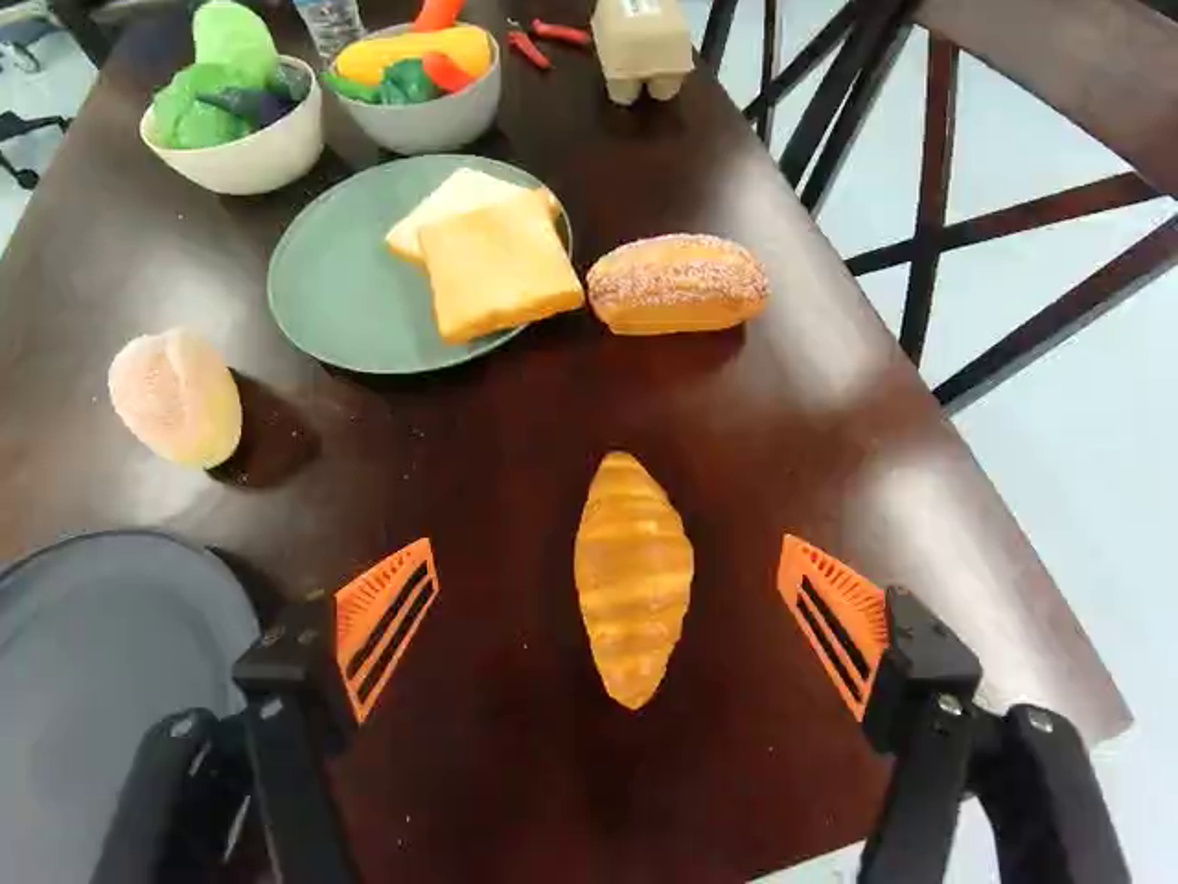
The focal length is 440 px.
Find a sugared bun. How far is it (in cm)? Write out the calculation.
Pixel: (676, 286)
Endpoints: (588, 290), (766, 278)
Apparent size = √((766 − 588)² + (290 − 278)²) = 178 px
True size ≈ 12.9 cm
Distance from the camera = focal length × true size ÷ apparent size = 440 × 12.9 ÷ 178 = 31.9 cm
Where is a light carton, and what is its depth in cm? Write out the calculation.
Pixel: (643, 39)
Endpoints: (597, 54), (690, 46)
Apparent size = √((690 − 597)² + (54 − 46)²) = 93 px
True size ≈ 9.8 cm
Distance from the camera = focal length × true size ÷ apparent size = 440 × 9.8 ÷ 93 = 46.4 cm
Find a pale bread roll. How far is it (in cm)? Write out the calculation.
Pixel: (173, 396)
Endpoints: (127, 343), (235, 452)
Apparent size = √((235 − 127)² + (452 − 343)²) = 153 px
True size ≈ 9.6 cm
Distance from the camera = focal length × true size ÷ apparent size = 440 × 9.6 ÷ 153 = 27.6 cm
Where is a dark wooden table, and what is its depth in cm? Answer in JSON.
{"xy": [470, 781], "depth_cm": 22.6}
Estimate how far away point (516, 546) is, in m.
0.280
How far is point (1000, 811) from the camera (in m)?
0.100
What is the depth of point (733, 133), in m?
0.462
